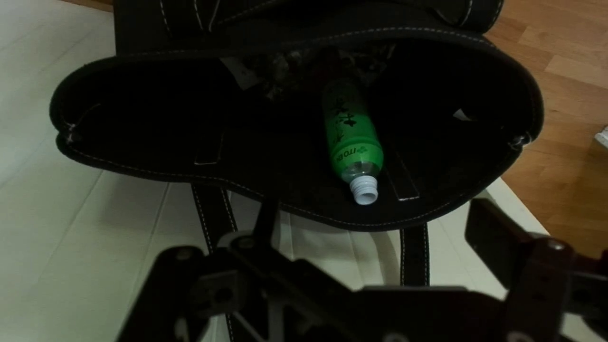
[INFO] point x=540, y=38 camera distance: 1.08 m.
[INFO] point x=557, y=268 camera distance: 0.10 m.
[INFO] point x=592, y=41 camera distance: 1.10 m.
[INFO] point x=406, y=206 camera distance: 0.40 m.
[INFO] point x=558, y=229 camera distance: 1.66 m.
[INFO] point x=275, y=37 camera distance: 0.27 m.
